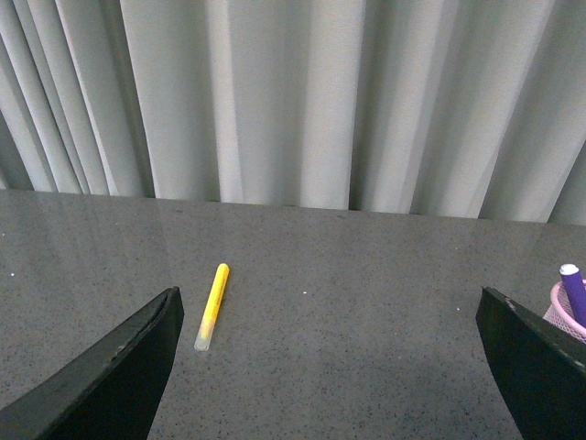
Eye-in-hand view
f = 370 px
Estimate how far from the lens the purple pen at column 574, row 291 is. A rough figure will do. Answer in a sentence. -> The z-distance from the camera to the purple pen at column 574, row 291 is 34 cm.
Does the spot at pixel column 368, row 276 appear closer to the camera than the spot at pixel column 15, row 203 in this picture? -> Yes.
I'm wondering how far the purple pen at column 574, row 291 is from the spot at pixel column 15, row 203. A rough figure will do. Answer in a sentence. -> The distance from the spot at pixel column 15, row 203 to the purple pen at column 574, row 291 is 83 cm.
The spot at pixel column 368, row 276 and the spot at pixel column 541, row 340: distance? A rough figure will do. Answer in a sentence. -> The direct distance between the spot at pixel column 368, row 276 and the spot at pixel column 541, row 340 works out to 44 cm.
Please estimate how far the spot at pixel column 564, row 196 lies from the spot at pixel column 207, row 305. A rough figure will do. Answer in a sentence. -> A string stretched from the spot at pixel column 564, row 196 to the spot at pixel column 207, row 305 would measure 65 cm.
For the spot at pixel column 541, row 340 and the spot at pixel column 207, row 305, which is farther from the camera? Answer in a sentence. -> Of the pair the spot at pixel column 541, row 340 and the spot at pixel column 207, row 305, the one farther out is the spot at pixel column 207, row 305.
So how far away from us is the spot at pixel column 472, row 114 in this picture? A rough figure will do. Answer in a sentence. -> The distance from the camera to the spot at pixel column 472, row 114 is 58 cm.
Please tell me whether the spot at pixel column 377, row 37 or the spot at pixel column 564, row 196 is farther from the camera. Answer in a sentence. -> Given the spot at pixel column 377, row 37 and the spot at pixel column 564, row 196, the farther one from the lens is the spot at pixel column 564, row 196.
